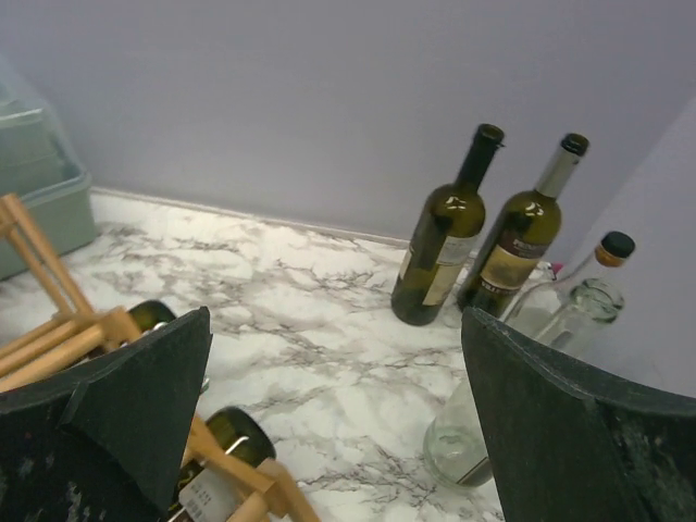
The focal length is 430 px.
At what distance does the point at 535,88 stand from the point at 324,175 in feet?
1.044

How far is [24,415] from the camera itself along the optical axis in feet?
0.218

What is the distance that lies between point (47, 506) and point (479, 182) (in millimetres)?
453

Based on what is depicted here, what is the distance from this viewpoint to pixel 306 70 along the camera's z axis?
0.555 m

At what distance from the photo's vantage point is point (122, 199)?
2.283 ft

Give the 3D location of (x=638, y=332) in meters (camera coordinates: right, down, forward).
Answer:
(0.388, 0.092, 0.569)

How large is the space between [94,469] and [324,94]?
56.3 centimetres

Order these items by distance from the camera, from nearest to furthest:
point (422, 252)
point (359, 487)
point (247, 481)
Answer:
point (247, 481) < point (359, 487) < point (422, 252)

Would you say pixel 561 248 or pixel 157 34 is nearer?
pixel 157 34

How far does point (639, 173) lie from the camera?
613mm

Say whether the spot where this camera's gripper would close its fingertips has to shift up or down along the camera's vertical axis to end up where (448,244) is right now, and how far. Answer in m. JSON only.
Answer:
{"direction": "up", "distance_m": 0.043}

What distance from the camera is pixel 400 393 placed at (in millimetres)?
536

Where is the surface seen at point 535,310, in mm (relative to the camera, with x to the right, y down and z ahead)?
(148, 37, 342)

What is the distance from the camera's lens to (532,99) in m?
0.560

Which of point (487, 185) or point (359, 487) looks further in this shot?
point (487, 185)

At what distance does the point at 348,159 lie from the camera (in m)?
0.644

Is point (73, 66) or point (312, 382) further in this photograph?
point (73, 66)

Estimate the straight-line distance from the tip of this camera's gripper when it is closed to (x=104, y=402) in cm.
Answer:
7.7

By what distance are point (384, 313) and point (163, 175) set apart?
16.49 inches

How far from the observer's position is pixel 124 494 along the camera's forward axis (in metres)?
0.094

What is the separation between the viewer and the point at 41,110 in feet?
1.570

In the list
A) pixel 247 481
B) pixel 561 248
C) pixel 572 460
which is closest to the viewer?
pixel 572 460

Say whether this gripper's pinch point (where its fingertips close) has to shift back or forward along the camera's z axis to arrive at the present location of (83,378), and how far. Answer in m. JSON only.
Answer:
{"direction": "back", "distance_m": 0.061}

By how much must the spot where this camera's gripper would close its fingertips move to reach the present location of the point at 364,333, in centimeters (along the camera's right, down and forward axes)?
(2.4, 7.6, 44.1)

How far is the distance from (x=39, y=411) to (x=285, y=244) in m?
0.620

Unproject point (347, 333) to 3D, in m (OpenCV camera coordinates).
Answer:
(-0.005, 0.095, 0.585)

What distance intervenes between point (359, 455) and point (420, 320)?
0.672 ft
